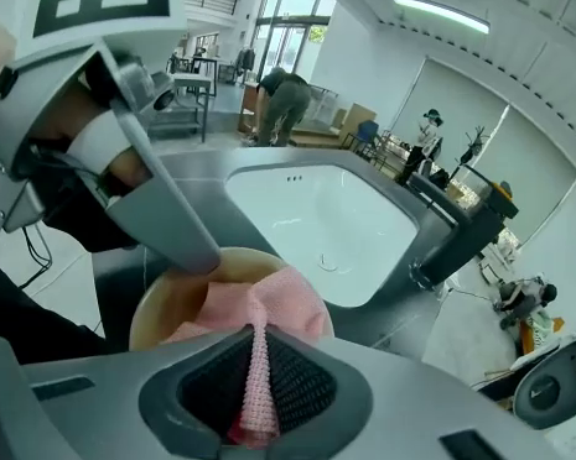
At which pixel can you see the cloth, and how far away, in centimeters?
<275, 292>, 12.4 centimeters

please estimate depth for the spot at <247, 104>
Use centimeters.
219.1 centimeters

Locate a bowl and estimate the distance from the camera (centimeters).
<155, 309>, 9.4 centimeters

